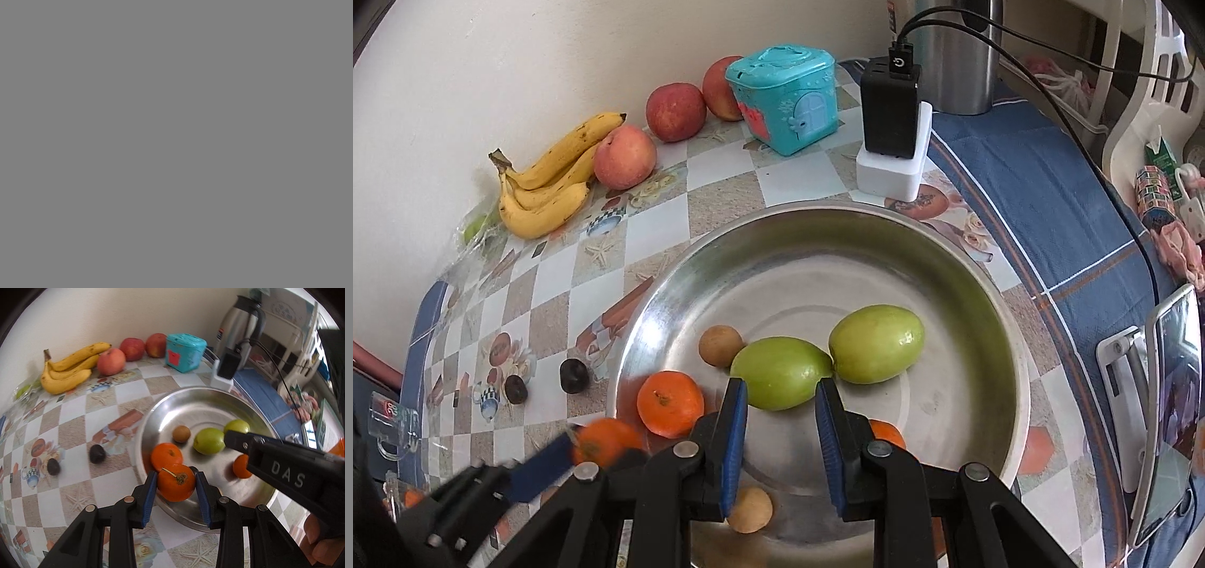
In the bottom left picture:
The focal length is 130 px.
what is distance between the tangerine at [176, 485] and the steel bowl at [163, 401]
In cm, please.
13.5 cm.
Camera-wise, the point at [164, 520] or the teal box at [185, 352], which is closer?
The point at [164, 520].
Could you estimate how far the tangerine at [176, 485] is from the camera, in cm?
10.6 cm.
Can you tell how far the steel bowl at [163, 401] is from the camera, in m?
0.198 m.
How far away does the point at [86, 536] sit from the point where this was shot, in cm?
4.2 cm.
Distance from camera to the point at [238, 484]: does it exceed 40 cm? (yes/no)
No.
